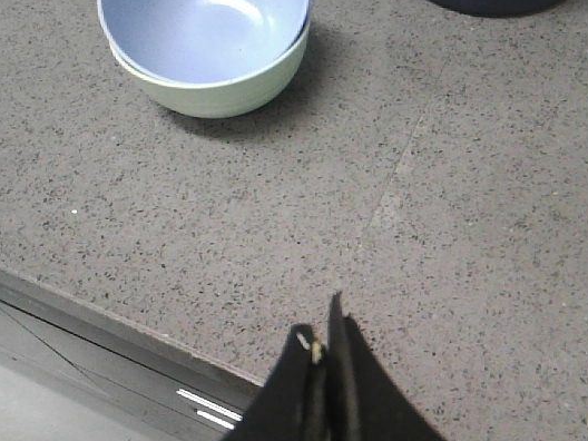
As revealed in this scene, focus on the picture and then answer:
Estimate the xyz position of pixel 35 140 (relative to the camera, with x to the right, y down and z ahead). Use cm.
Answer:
(-17.9, -5.5, 38.8)

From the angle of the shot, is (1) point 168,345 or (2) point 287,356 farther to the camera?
(1) point 168,345

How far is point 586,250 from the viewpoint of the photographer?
31.1 cm

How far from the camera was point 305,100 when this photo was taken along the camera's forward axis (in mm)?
393

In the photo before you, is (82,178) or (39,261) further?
(82,178)

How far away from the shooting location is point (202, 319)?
0.306 meters

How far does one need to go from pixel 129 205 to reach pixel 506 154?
24.4 cm

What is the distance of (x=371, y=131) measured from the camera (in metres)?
0.372

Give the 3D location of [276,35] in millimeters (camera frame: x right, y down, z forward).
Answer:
(-12, -135, 400)

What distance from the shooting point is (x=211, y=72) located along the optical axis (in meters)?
0.394

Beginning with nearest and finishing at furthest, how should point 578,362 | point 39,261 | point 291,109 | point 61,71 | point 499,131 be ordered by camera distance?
point 578,362 < point 39,261 < point 499,131 < point 291,109 < point 61,71

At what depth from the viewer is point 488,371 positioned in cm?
27.8

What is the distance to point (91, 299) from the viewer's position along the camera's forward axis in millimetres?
318

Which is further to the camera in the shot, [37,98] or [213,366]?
[37,98]

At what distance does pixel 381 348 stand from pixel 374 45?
9.53 inches

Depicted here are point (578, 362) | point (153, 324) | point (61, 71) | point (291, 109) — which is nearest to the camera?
point (578, 362)

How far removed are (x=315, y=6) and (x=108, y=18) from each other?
17.7 centimetres

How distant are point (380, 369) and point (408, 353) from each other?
20.5 cm

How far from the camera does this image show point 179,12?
0.395 m

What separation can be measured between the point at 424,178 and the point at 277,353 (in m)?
0.144

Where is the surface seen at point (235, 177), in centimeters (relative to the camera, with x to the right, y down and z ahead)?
(-3.8, -2.8, 35.8)

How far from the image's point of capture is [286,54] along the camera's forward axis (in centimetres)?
33.8

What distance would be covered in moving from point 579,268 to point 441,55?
190 mm
